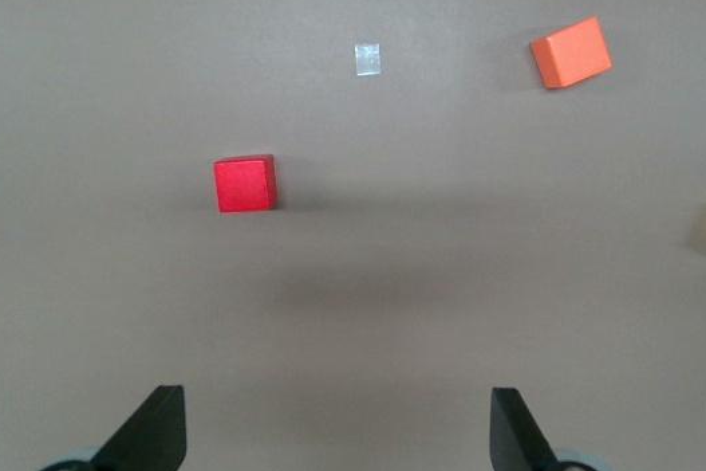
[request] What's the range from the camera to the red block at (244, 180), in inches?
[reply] 19.4 inches.
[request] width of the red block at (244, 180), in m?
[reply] 0.056 metres.
